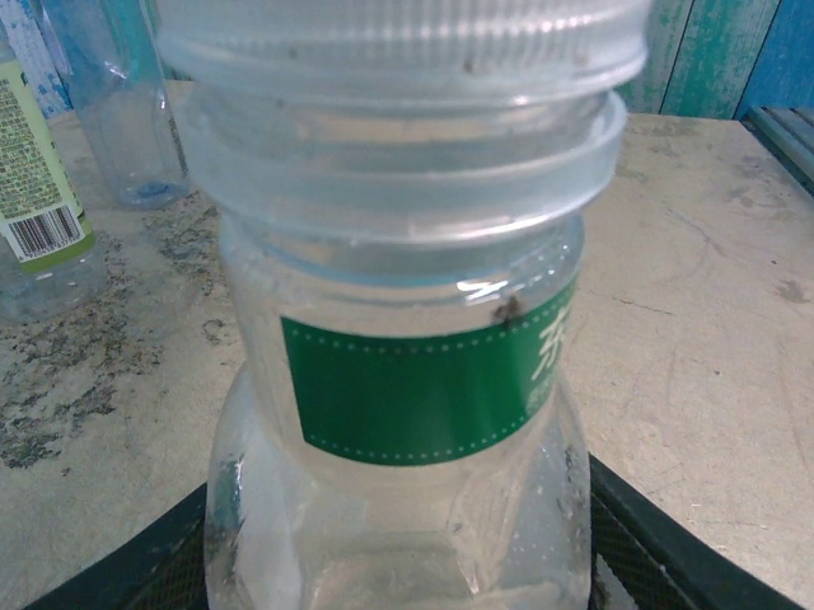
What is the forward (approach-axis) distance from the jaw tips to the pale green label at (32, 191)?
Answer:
About 5.8 in, forward only.
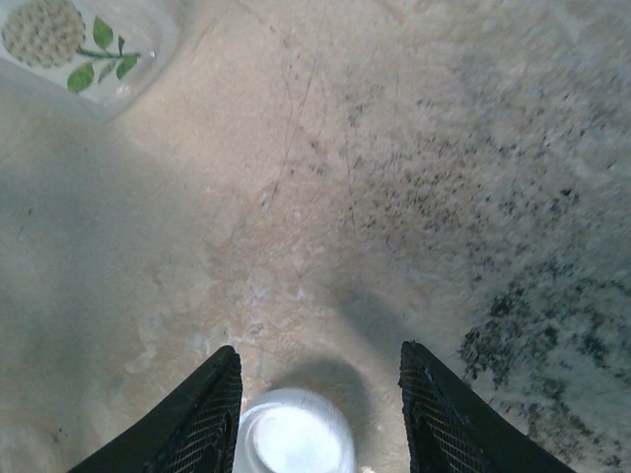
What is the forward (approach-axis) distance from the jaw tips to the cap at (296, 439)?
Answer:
About 0.5 in, forward only.
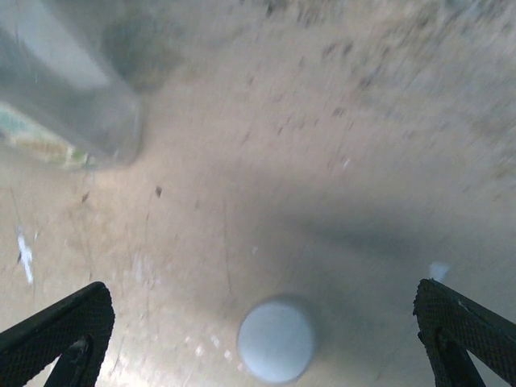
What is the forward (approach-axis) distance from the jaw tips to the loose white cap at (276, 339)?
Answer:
About 1.3 in, forward only.
